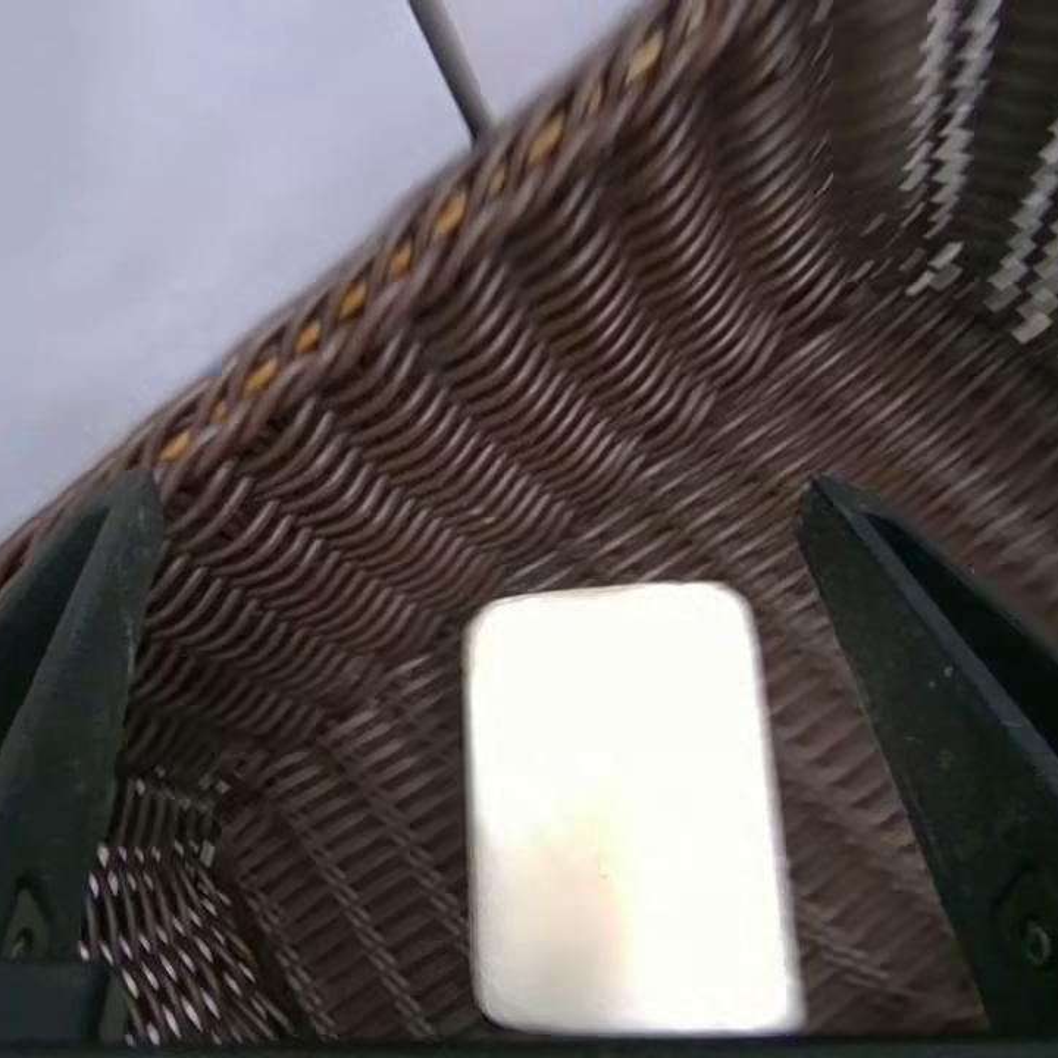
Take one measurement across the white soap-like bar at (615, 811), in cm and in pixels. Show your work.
Real size ≈ 6.0 cm
Edges: (467, 816), (780, 806)
Size in pixels = √((780 - 467)² + (816 - 806)²) = 313 px
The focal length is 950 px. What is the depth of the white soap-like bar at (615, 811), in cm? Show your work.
Depth = focal length · real size / size in pixels = 950 · 6.0 / 313 = 18.2 cm
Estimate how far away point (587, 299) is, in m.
0.181
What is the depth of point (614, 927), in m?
0.179
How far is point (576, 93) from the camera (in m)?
0.157
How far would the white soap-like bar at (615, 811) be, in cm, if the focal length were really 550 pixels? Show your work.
Depth = focal length · real size / size in pixels = 550 · 6.0 / 313 = 10.5 cm
